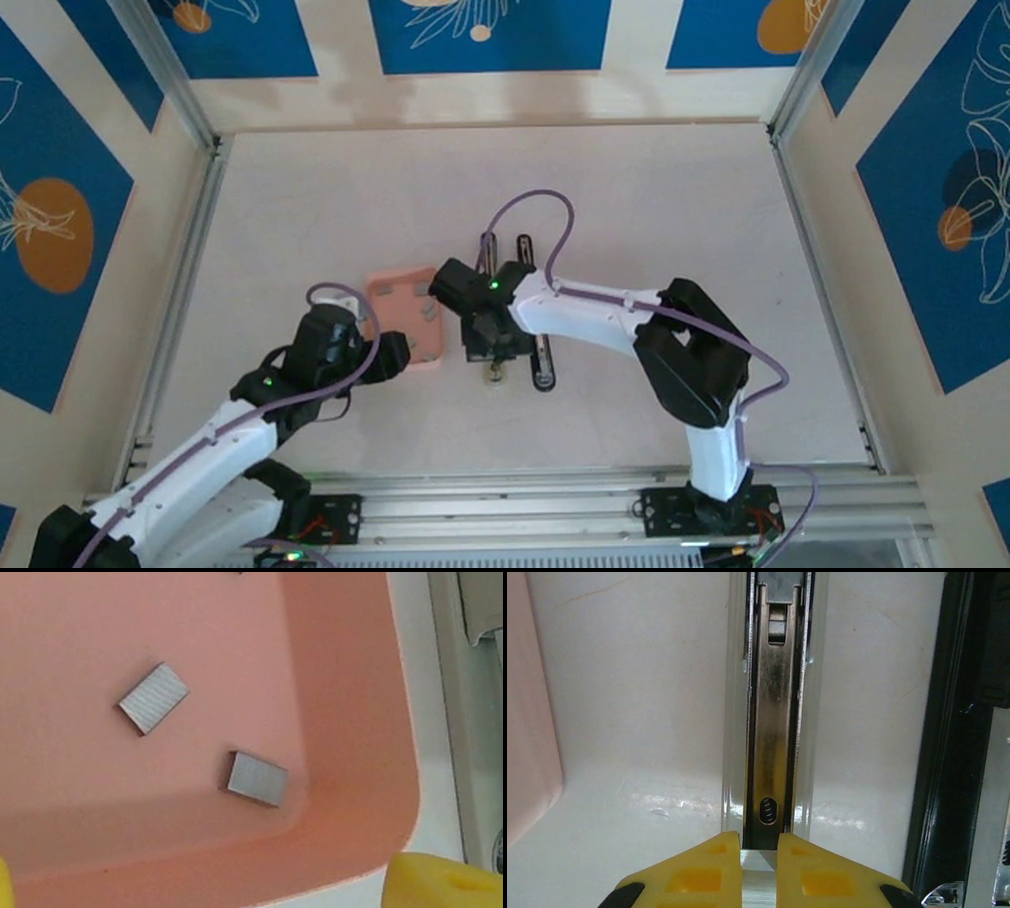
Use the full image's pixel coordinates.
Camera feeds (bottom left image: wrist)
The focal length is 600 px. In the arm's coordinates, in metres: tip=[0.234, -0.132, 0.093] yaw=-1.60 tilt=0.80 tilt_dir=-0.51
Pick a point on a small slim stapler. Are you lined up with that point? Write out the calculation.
Small slim stapler: pixel (491, 588)
Where the gripper would land if lowered straight down: (75, 855)
Gap right in the image ≈ 0.142 m
Gap up in the image ≈ 0.088 m
Image right, in the arm's axes = (cos(yaw), sin(yaw)) = (cos(-1.60), sin(-1.60)) = (-0.029, -1.000)
Image up, in the arm's axes = (-sin(yaw), cos(yaw)) = (1.000, -0.029)
Move = gap right × image right + gap up × image up = 0.142 × (-0.029, -1.000) + 0.088 × (1.000, -0.029) = (0.084, -0.145) m
Goal = tip + move = (0.234, -0.132) + (0.084, -0.145) = (0.318, -0.277) m
Length of the move = √(0.084² + (-0.145)²) = 0.168 m
Lined up (within 0.02 m)? 0.168 ≥ 0.02, so no
